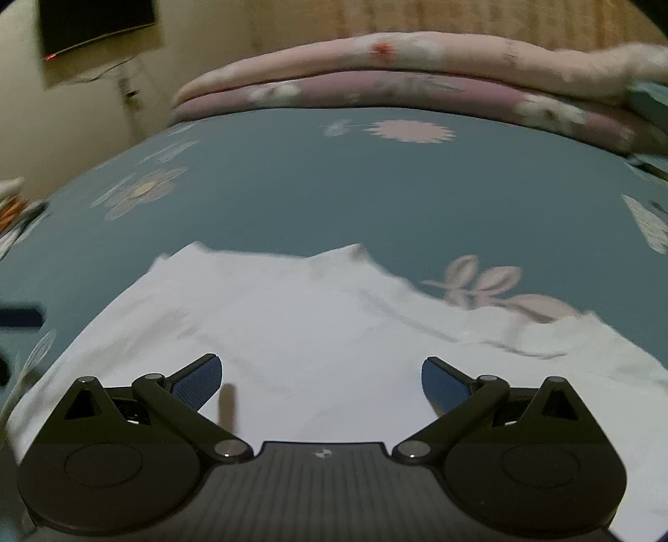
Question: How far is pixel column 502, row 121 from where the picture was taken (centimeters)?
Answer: Approximately 53.9 cm.

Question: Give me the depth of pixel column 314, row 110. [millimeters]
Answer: Approximately 725 mm.

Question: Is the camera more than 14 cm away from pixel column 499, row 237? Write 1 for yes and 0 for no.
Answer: 1

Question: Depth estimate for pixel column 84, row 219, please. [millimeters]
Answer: Approximately 485 mm.

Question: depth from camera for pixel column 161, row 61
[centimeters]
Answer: Approximately 129.6 cm.

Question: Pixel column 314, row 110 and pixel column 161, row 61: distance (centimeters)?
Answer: Approximately 140.2 cm.

